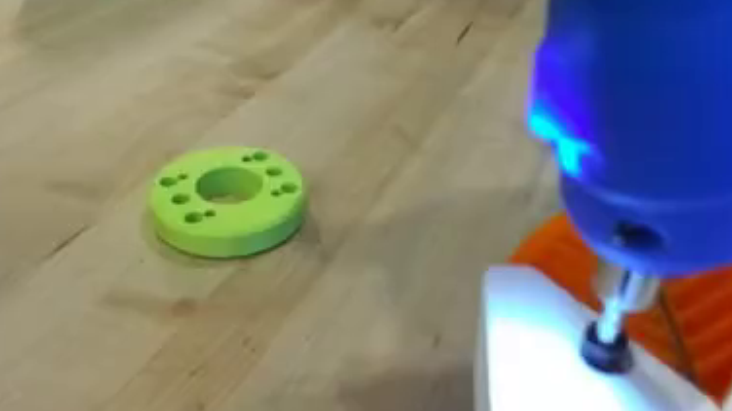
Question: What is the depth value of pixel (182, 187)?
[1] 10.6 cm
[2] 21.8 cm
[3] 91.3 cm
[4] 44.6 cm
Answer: 4

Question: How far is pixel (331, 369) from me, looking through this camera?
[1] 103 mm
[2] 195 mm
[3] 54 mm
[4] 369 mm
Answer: 4

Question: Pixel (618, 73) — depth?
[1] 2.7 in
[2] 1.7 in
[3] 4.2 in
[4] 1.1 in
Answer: 3

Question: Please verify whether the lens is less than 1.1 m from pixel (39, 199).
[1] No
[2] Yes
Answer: 2

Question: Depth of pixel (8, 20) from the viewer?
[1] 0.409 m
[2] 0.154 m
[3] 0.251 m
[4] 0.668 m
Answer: 4

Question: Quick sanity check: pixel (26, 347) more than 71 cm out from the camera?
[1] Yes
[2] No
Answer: 2

